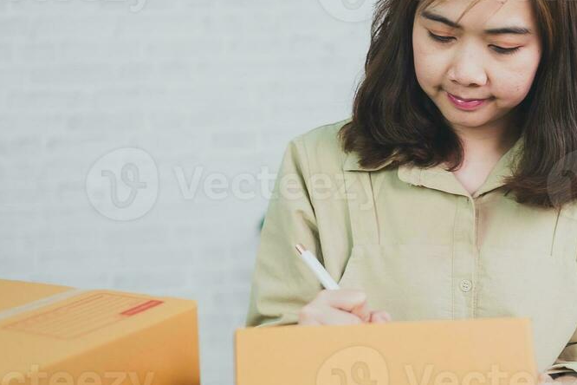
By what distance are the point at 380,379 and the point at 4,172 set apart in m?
2.42

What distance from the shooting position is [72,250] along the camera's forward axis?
3.23 m

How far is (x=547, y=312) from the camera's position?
1466 millimetres

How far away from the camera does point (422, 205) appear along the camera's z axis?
1.51m

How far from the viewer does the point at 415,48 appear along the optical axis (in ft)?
4.65

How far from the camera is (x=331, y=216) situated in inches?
60.3

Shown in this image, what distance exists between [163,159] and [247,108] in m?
0.31

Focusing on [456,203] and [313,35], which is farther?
[313,35]

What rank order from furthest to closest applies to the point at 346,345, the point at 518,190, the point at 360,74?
the point at 360,74 > the point at 518,190 > the point at 346,345

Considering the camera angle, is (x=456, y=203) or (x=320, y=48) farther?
(x=320, y=48)

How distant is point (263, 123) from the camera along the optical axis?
3233 millimetres

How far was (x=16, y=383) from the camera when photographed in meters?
0.97

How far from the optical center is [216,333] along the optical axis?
3279 mm

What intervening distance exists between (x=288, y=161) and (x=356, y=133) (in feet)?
0.39

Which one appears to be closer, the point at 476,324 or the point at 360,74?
the point at 476,324

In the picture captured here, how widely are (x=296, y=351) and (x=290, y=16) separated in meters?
2.31

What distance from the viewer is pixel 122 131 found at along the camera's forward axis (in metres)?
3.19

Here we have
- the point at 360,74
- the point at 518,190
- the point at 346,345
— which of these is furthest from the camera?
the point at 360,74

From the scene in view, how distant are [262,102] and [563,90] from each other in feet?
5.98

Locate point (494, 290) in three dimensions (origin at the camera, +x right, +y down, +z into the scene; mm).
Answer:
(312, 148, 1473)

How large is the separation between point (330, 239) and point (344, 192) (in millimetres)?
77

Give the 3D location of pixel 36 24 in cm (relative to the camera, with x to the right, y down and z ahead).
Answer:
(-76, -51, 313)

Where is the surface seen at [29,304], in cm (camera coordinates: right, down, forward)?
(-29, 13, 117)
